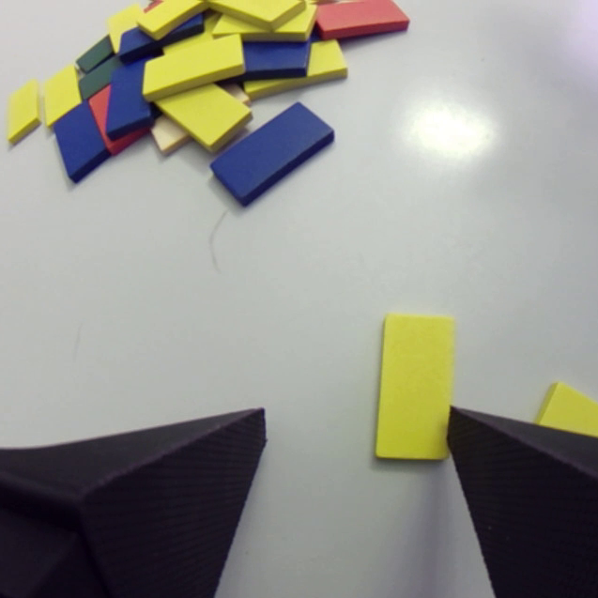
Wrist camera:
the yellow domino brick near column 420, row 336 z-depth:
125 millimeters
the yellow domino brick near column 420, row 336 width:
21 millimeters
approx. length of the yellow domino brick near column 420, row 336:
42 millimeters
